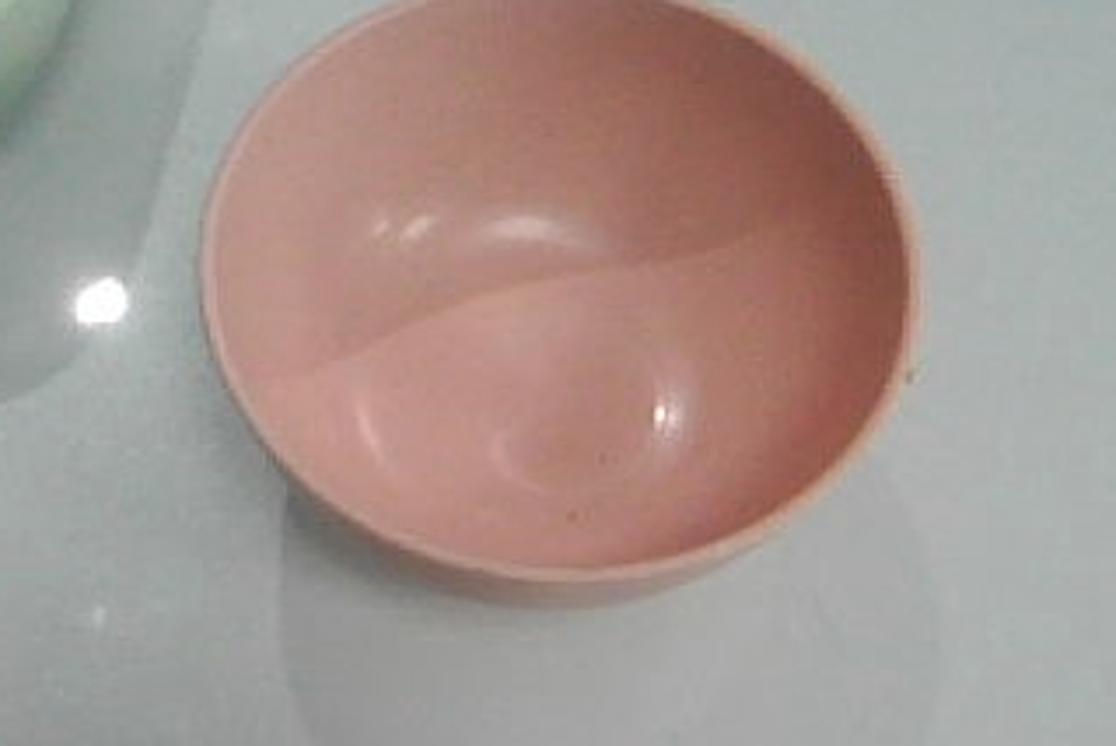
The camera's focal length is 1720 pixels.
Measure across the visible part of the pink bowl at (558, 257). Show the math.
Actual span ≈ 13.3 cm
Edge pixels: (204, 281), (911, 281)
Span in the image = 911 - 204 = 707 px
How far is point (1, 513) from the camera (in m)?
0.371
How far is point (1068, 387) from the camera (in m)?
0.379
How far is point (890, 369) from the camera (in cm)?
30.8
